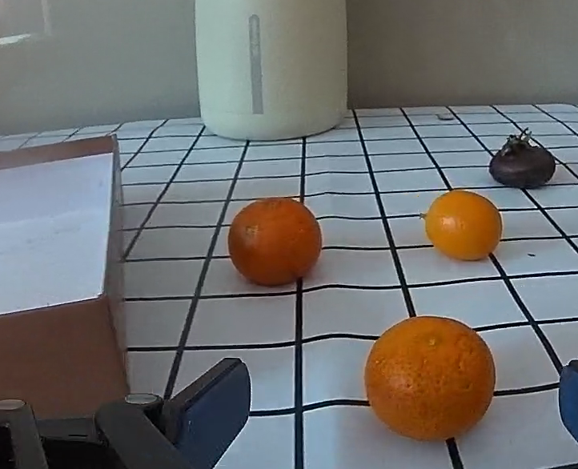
The point at 55,178 is how far from the camera in inches? Digits only. 14.2
How far apart are the point at 142,333 and the point at 246,198 in real space, point to point in inches? Digits only. 6.1
Compute the norm of the vector from the point at 55,178 to the point at 303,354. In inches, please. Digits only. 8.7
i need the depth for the point at 303,354
In inches, please. Digits only. 8.9
What's the distance from my viewpoint to the point at 142,333 in inches? Digits only. 9.7
Compared with the point at 566,64, is the point at 262,323 farther from the camera? no
How far off is the point at 443,162 from whoever took this picture in inches? Digits only. 16.7
